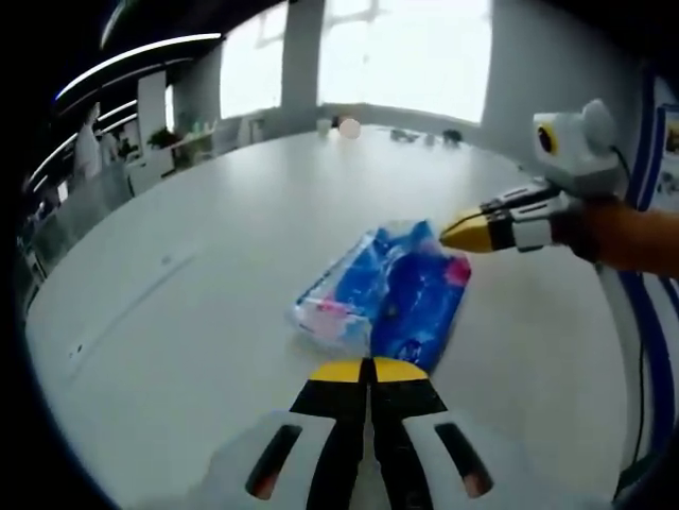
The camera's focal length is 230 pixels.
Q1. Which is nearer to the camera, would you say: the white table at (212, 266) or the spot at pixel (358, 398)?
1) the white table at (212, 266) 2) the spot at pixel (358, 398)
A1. 2

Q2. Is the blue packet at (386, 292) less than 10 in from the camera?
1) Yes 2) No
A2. 1

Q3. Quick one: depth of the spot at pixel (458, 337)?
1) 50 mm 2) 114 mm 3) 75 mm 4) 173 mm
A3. 4

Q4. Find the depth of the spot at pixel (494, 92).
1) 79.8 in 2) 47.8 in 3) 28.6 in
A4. 2

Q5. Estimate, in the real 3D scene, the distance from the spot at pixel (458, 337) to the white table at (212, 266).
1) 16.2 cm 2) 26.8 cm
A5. 2

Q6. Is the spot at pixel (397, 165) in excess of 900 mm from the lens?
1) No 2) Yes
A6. 1

